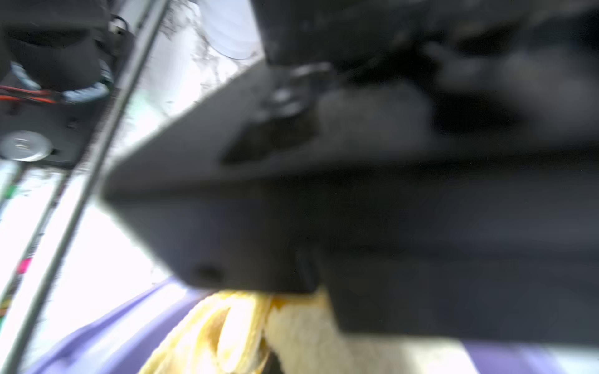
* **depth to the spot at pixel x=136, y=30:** 30.1cm
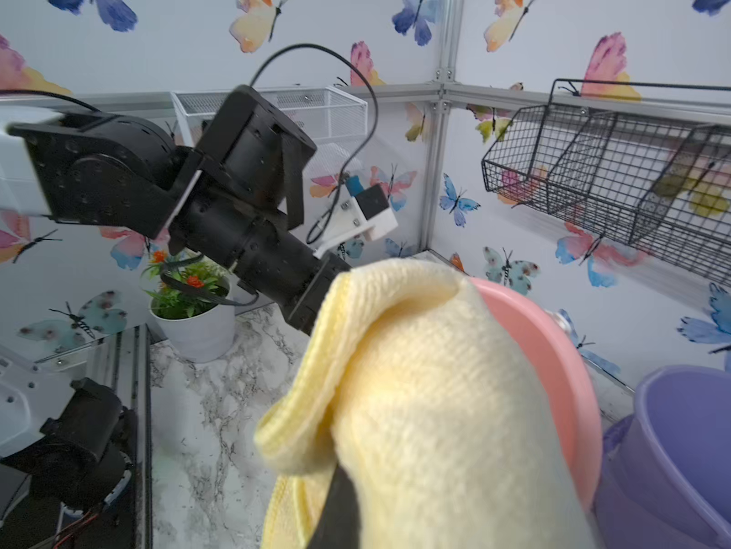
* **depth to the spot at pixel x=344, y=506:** 6.1cm
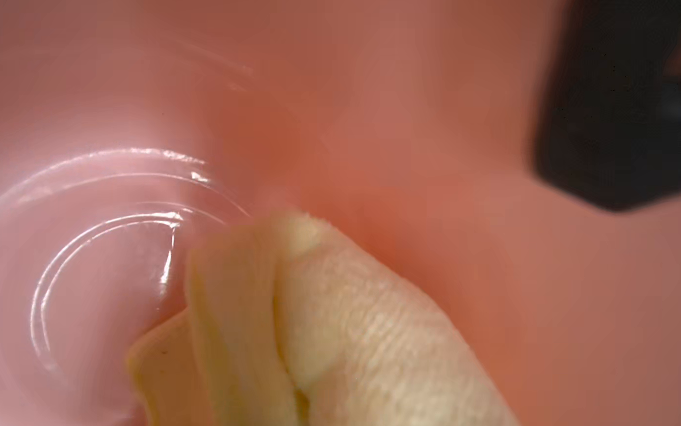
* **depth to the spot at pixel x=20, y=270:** 10.9cm
